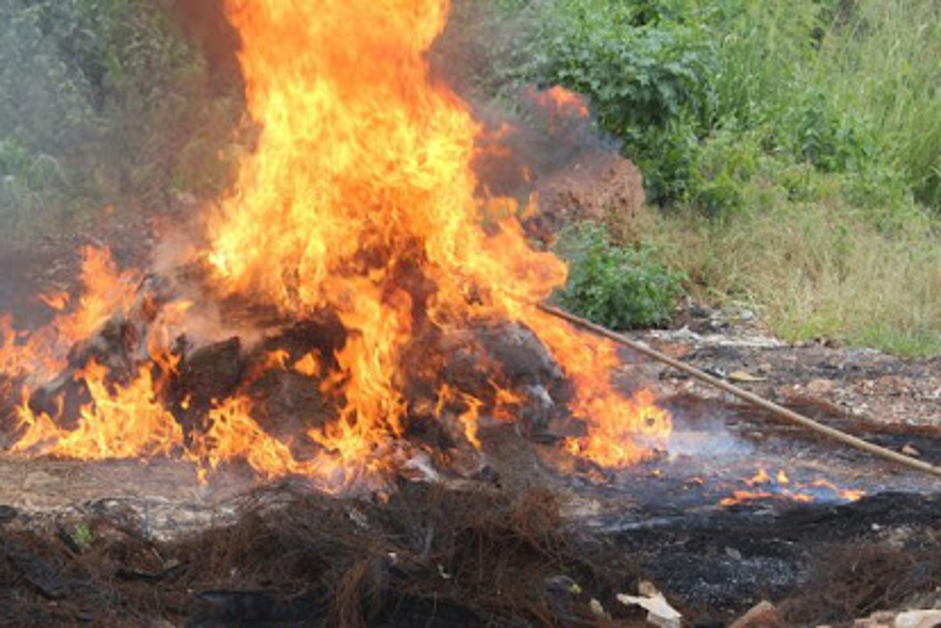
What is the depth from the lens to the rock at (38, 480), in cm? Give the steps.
Edges: (23, 481), (60, 478)
Real span across the line of sight ≈ 17.9 cm
Apparent span = sqrt((60 - 23)^2 + (481 - 478)^2) = 37 px
Focal length ≈ 1270 px
Depth = focal length * real span / apparent span = 1270 * 17.9 / 37 = 614.4 cm
